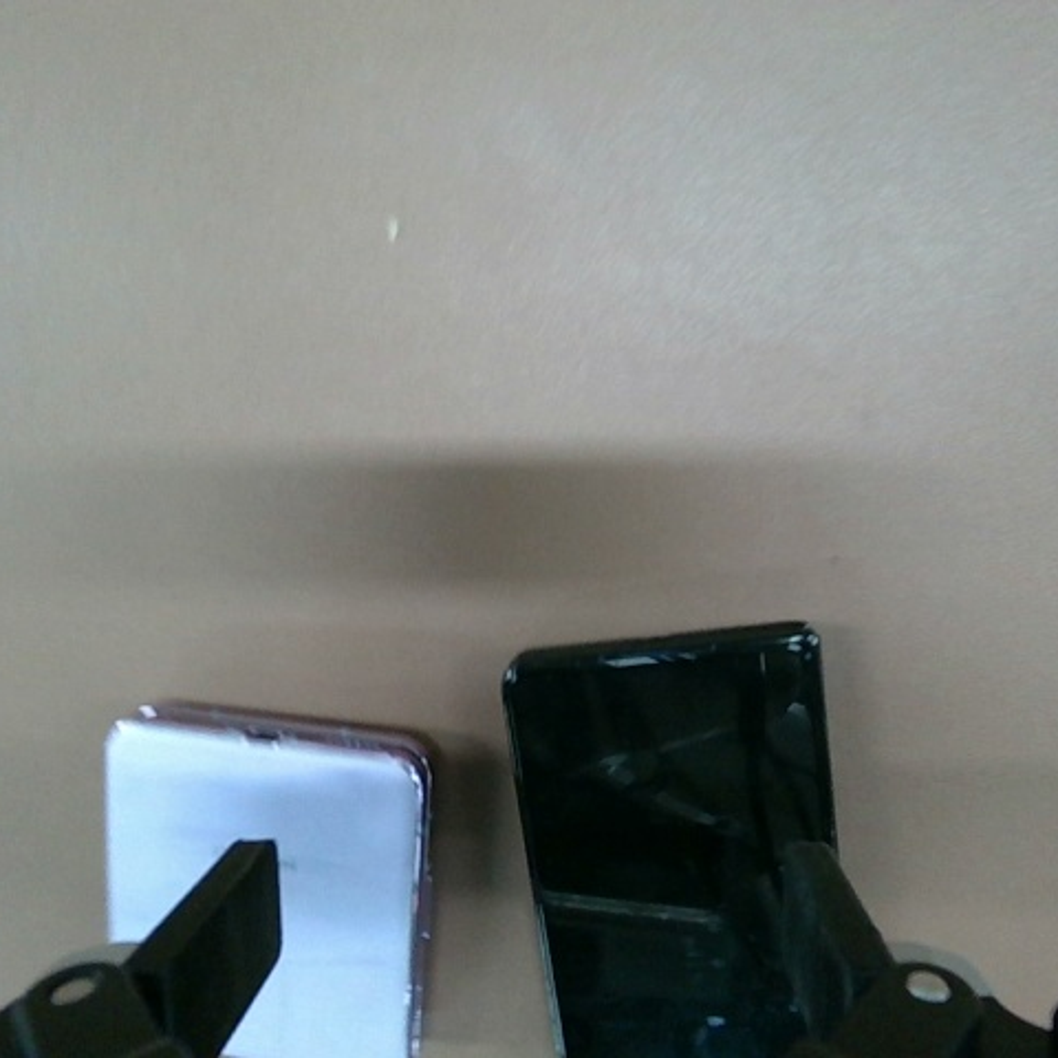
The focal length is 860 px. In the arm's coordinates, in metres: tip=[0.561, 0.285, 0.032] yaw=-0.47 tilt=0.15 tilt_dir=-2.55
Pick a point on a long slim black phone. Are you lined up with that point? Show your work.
Long slim black phone: at (671, 759)
Going straight down, the gripper lands at: (549, 788)
Error right in the image ≈ 0.028 m
Error up in the image ≈ 0.007 m
Image right, in the arm's axes = (cos(yaw), sin(yaw)) = (cos(-0.47), sin(-0.47)) = (0.892, -0.453)
Image up, in the arm's axes = (-sin(yaw), cos(yaw)) = (0.453, 0.892)
Move = error right × image right + error up × image up = 0.028 × (0.892, -0.453) + 0.007 × (0.453, 0.892) = (0.028, -0.006) m
Target = tip + move = (0.561, 0.285) + (0.028, -0.006) = (0.589, 0.279) m
Length of the move = √(0.028² + (-0.006)²) = 0.029 m
Lined up (within 0.02 m)? 0.029 ≥ 0.02, so no
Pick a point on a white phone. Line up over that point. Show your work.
White phone: at (199, 776)
Going straight down, the gripper lands at: (549, 788)
Error right in the image ≈ -0.079 m
Error up in the image ≈ 0.004 m
Image right, in the arm's axes = (cos(yaw), sin(yaw)) = (cos(-0.47), sin(-0.47)) = (0.892, -0.453)
Image up, in the arm's axes = (-sin(yaw), cos(yaw)) = (0.453, 0.892)
Move = error right × image right + error up × image up = -0.079 × (0.892, -0.453) + 0.004 × (0.453, 0.892) = (-0.069, 0.039) m
Target = tip + move = (0.561, 0.285) + (-0.069, 0.039) = (0.492, 0.324) m
Length of the move = √((-0.069)² + 0.039²) = 0.079 m
Lined up to begin with (within 0.02 m)? 0.079 ≥ 0.02, so no
